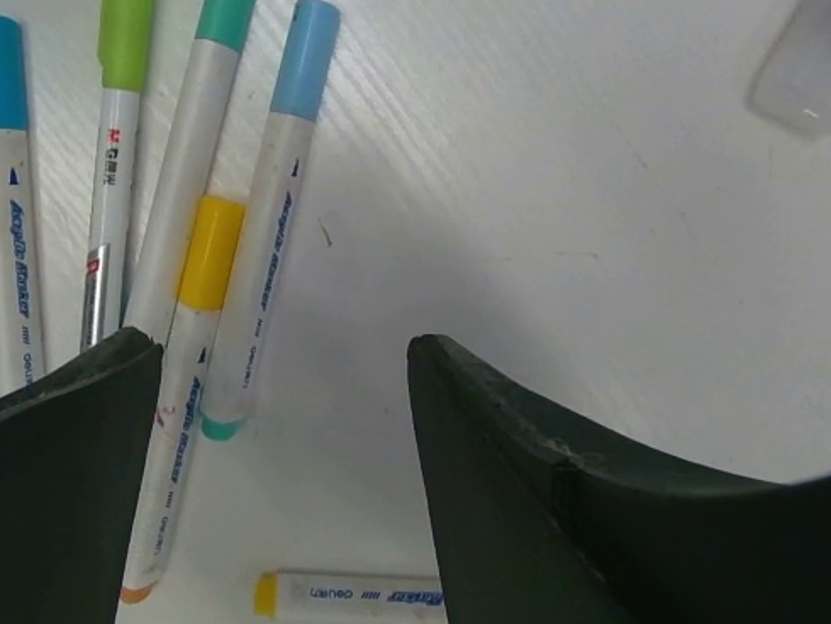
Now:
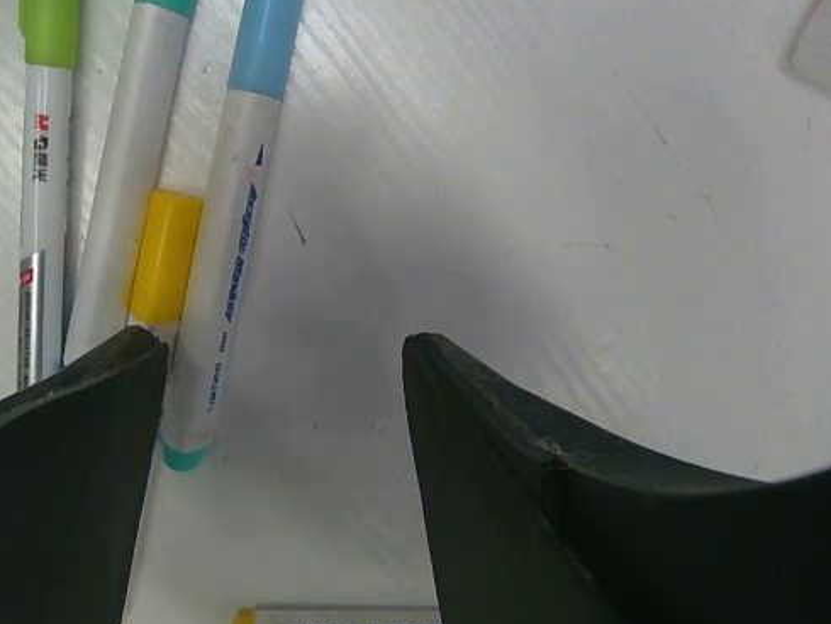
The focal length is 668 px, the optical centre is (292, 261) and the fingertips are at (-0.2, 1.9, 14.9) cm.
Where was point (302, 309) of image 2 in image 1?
[328, 302]
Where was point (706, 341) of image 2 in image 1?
[682, 342]
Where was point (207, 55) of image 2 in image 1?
[253, 84]
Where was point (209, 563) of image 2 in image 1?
[239, 527]
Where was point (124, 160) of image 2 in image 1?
[180, 170]
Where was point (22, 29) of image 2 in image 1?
[100, 58]
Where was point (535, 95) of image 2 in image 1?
[531, 123]
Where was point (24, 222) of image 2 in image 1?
[93, 220]
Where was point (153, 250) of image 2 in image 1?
[201, 247]
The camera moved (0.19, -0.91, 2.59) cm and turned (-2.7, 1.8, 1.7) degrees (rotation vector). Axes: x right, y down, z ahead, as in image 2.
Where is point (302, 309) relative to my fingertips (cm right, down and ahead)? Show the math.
Match in image 1: (328, 302)
Lens distortion: small
Corrected for the turn = (328, 302) rotated by (2.7, -1.8, -1.7) degrees = (308, 270)
Parallax in y = 270 - 309 = -39 px
Pixels from centre = 270 - 261 = 9 px
Depth = (focal length · move down - pixels from centre · move ahead) / parallax = (668 · (-0.91) - 9 · 2.59) / (-39) = (-607.88 - 23.31) / (-39) = -631.19 / (-39) = 16.2 cm
Right of the camera = (x - centre x) · depth / focal length = (302 - 292) · 16.2 / 668 = 0.2 cm
Down from the camera = (y - centre y) · depth / focal length = (309 - 261) · 16.2 / 668 = 1.2 cm
From the fingertips = (right, down, depth) - fingertips = (0.2, 1.2, 16.2) - (-0.2, 1.9, 14.9) = (0.4, -0.7, 1.3) cm
Would the fingertips close on that exact spot? maybe
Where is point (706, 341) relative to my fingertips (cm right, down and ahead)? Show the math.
Match in image 1: (682, 342)
Lens distortion: small
Corrected for the turn = (682, 342) rotated by (2.7, -1.8, -1.7) degrees = (655, 298)
Parallax in x = 655 - 706 = -51 px
Pixels from centre = 655 - 292 = 363 px
Depth = (focal length · move right - pixels from centre · move ahead) / parallax = (668 · 0.19 - 363 · 2.59) / (-51) = (126.92 - 940.17) / (-51) = -813.25 / (-51) = 15.9 cm
Right of the camera = (x - centre x) · depth / focal length = (706 - 292) · 15.9 / 668 = 9.9 cm
Down from the camera = (y - centre y) · depth / focal length = (341 - 261) · 15.9 / 668 = 1.9 cm
From the fingertips = (right, down, depth) - fingertips = (9.9, 1.9, 15.9) - (-0.2, 1.9, 14.9) = (10.1, 0.0, 1.0) cm
Would the fingertips close on that exact spot? no
